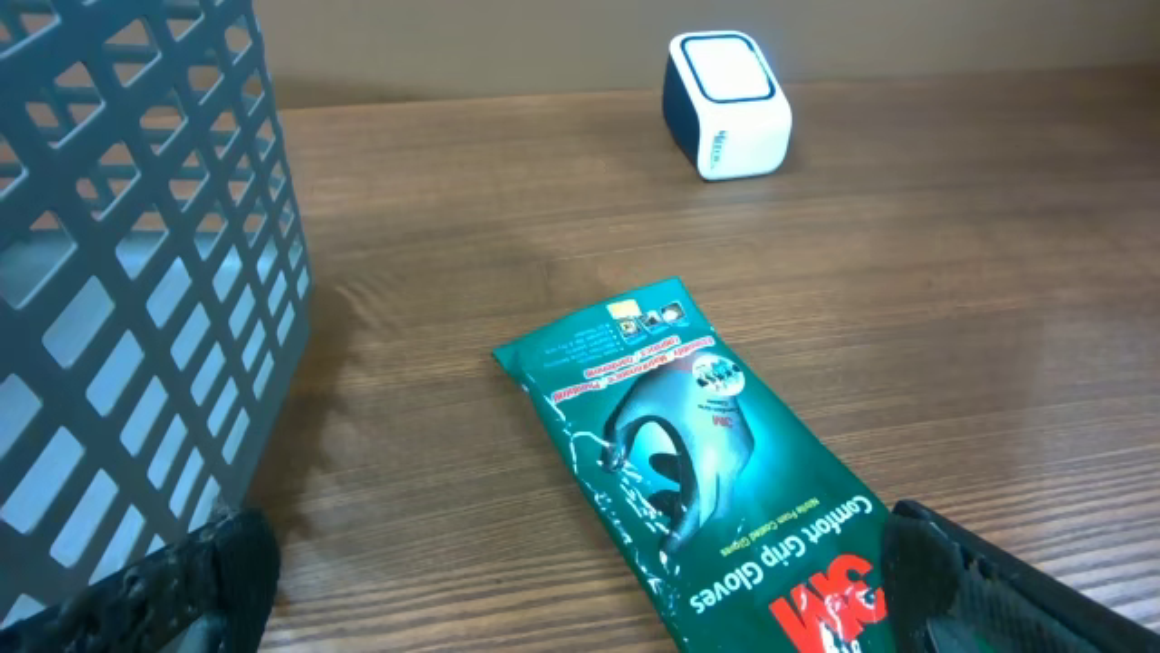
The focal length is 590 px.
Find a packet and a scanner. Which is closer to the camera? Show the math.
Packet: pixel (696, 456), depth ≈ 30.8 cm
Scanner: pixel (731, 104), depth ≈ 49.7 cm
Compare the depths: 30.8 < 49.7
Closer to the camera: packet
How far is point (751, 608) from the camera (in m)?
0.257
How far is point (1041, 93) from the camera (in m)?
0.695
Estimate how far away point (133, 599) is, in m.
0.065
